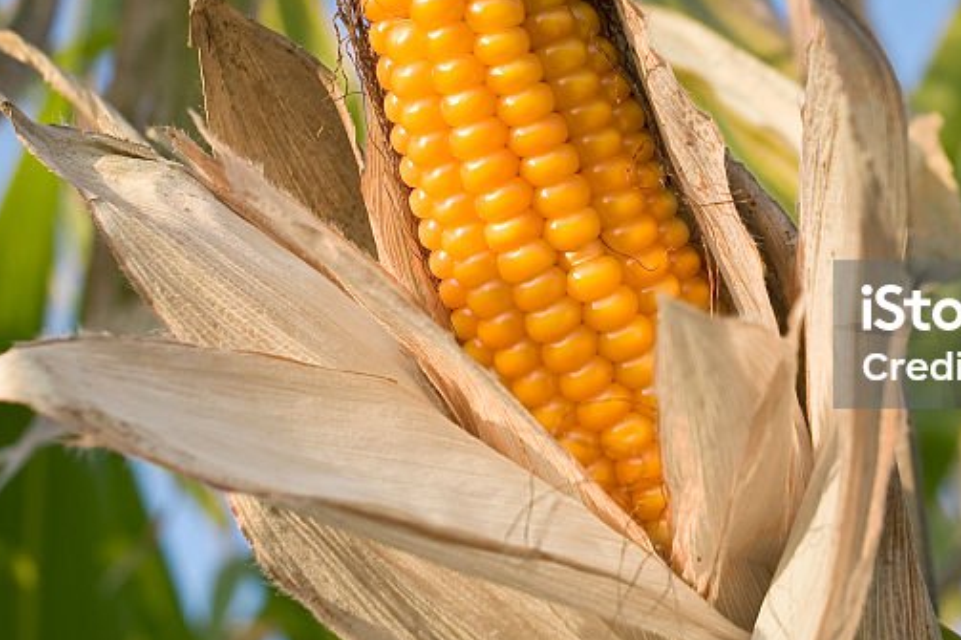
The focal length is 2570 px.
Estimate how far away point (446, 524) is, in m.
0.410
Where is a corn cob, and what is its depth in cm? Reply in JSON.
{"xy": [514, 123], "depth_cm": 45.9}
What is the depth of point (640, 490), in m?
0.454
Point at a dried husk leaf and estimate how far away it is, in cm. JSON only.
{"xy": [346, 465], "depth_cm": 41.9}
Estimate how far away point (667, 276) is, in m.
0.467
